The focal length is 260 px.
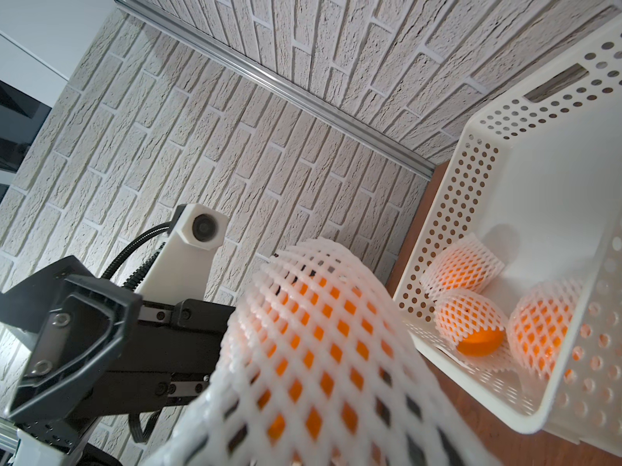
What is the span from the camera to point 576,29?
29.2 cm

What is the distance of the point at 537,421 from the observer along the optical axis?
6.16 inches

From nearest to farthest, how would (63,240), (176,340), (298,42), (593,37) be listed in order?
(176,340) → (593,37) → (298,42) → (63,240)

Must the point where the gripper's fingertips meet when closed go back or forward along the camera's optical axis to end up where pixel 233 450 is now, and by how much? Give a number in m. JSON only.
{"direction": "back", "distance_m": 0.040}

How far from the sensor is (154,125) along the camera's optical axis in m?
0.687

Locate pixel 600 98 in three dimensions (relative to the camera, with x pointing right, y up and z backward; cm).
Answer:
(31.5, 13.6, -27.1)

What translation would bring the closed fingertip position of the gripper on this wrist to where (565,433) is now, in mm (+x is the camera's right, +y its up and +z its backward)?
(153, -65, -61)

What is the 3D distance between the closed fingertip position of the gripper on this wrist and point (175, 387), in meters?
0.114

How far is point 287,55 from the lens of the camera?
1.987ft

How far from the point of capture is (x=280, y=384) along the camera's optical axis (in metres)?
0.073

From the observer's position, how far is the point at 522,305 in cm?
22.8

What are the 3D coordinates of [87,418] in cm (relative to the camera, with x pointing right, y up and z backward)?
(-11.6, -9.0, -14.2)

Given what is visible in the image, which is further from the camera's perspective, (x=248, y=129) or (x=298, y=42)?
(x=248, y=129)

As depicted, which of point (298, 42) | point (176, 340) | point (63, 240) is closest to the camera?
point (176, 340)

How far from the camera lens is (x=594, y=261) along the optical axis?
163 mm

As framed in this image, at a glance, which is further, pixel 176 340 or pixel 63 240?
pixel 63 240

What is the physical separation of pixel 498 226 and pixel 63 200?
3.031 feet

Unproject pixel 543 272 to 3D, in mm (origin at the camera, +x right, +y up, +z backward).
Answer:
(247, -39, -270)

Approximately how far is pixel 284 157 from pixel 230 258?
286 mm

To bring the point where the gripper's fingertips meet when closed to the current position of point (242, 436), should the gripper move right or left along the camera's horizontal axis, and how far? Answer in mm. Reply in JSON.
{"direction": "left", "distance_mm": 19}

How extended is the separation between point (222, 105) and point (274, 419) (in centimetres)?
76.9

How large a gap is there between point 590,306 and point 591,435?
2.93 inches

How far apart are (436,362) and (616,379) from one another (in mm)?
126

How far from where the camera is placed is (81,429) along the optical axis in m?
0.140

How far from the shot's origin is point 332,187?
0.714 metres

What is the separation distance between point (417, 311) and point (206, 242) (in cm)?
32.4
